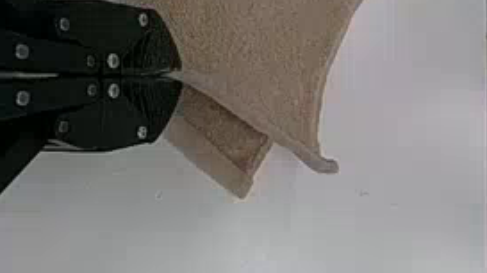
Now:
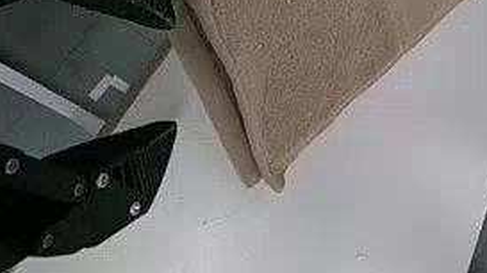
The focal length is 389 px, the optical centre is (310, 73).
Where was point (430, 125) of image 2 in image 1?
[394, 46]
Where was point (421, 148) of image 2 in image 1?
[392, 71]
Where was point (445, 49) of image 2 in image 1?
out of view
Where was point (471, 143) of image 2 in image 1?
[446, 58]
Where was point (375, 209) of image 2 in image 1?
[361, 143]
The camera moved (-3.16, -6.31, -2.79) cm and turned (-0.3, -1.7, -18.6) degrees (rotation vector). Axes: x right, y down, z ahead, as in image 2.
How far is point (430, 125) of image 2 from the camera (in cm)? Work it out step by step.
In image 1: (394, 46)
Lens distortion: small
Without the rotation = (394, 46) rotated by (0.3, 1.7, 18.6) degrees = (411, 74)
Parallax in y = 74 - 125 = -51 px
Pixels from centre = 74 - 73 = 1 px
Depth = (focal length * move down - pixels from centre * move ahead) / parallax = (389 * (-6.31) - 1 * (-2.79)) / (-51) = (-2454.59 - (-2.79)) / (-51) = -2451.8 / (-51) = 48.1 cm
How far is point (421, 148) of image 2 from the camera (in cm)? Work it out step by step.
In image 1: (392, 71)
Lens distortion: small
Without the rotation = (392, 71) rotated by (0.3, 1.7, 18.6) degrees = (401, 97)
Parallax in y = 97 - 148 = -51 px
Pixels from centre = 97 - 73 = 24 px
Depth = (focal length * move down - pixels from centre * move ahead) / parallax = (389 * (-6.31) - 24 * (-2.79)) / (-51) = (-2454.59 - (-66.96)) / (-51) = -2387.63 / (-51) = 46.8 cm
